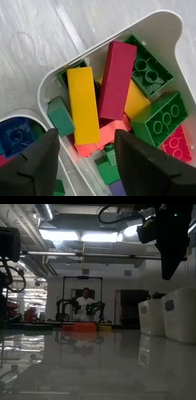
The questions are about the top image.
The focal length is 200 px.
Q: Are my finger tips less than 5 centimetres off from the red bar at pixel (116,78)? Answer yes or no.
A: No
Q: Are my finger tips less than 20 centimetres off from the yellow bar at pixel (82,105)? Answer yes or no.
A: Yes
